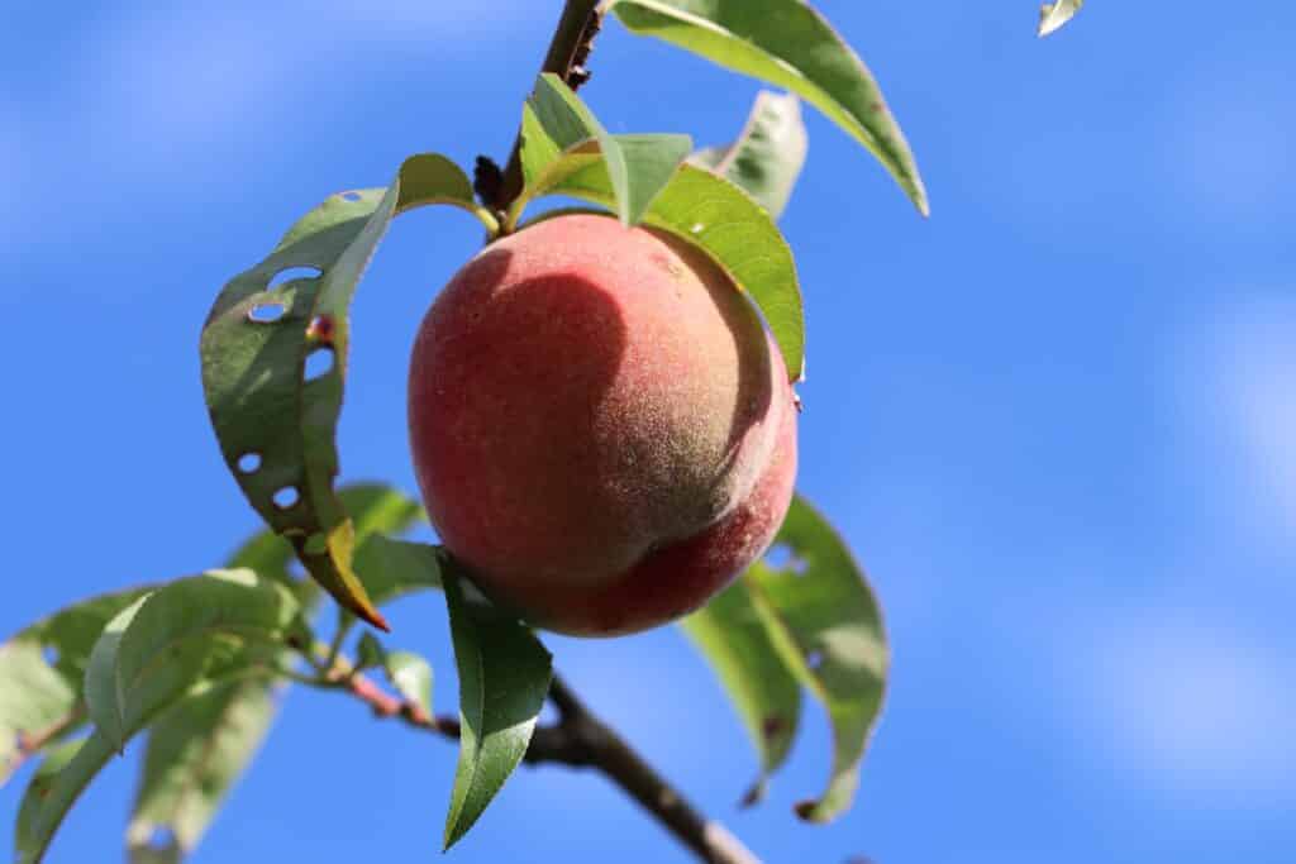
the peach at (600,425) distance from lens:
0.388 meters
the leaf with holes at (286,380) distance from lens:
0.366 meters
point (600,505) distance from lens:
0.393 meters
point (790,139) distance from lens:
0.526 meters
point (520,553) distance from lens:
0.398 meters
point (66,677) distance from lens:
0.511 meters
